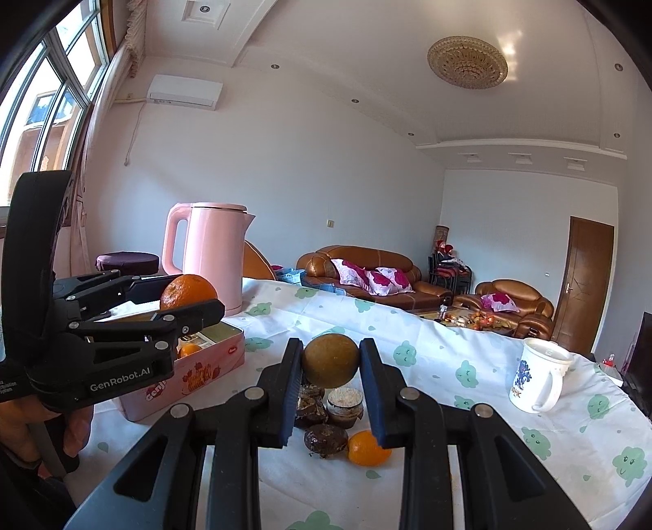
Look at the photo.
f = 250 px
estimated depth of the round brown fruit at (331, 365)	0.1 m
estimated 3D distance, pixel (259, 258) to the round brown fruit at (331, 365)	1.5 m
depth reading for pixel (533, 178)	2.9 m
estimated depth of pixel (259, 258)	1.5 m
deeper object, pixel (372, 190) vs the pink tin box at (195, 373)	pixel (372, 190)
distance camera to pixel (179, 266)	2.2 m
pixel (481, 374) distance to camera	0.4 m
camera depth of pixel (257, 227)	2.6 m
